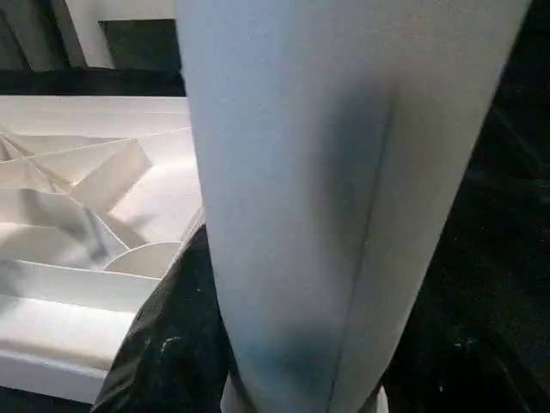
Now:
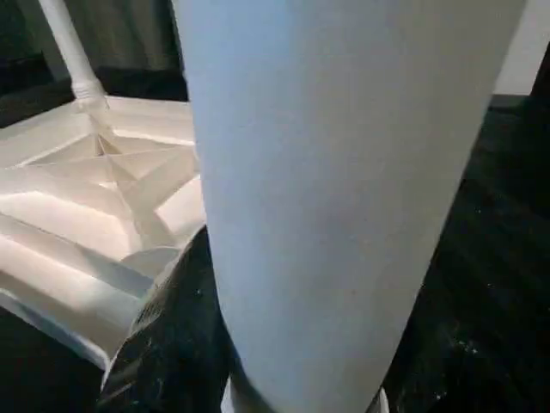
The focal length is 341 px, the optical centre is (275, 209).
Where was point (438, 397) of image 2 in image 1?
on the gripper
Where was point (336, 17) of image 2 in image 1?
out of view
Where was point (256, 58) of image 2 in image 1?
out of view
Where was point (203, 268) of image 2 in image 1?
on the gripper
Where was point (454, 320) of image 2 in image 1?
on the gripper
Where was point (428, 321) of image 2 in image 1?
on the gripper
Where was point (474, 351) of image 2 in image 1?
on the gripper
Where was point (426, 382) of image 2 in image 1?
on the gripper
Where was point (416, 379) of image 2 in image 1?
on the gripper
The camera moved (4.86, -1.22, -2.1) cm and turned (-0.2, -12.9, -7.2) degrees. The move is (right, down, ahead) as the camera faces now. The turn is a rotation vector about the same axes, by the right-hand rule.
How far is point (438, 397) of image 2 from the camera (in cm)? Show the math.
Match in image 1: it moves with the camera, so can't triangulate
Depth ~ 6.2 cm
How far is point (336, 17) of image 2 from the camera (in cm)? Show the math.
Match in image 1: out of view, so can't triangulate
Depth ~ 3.9 cm
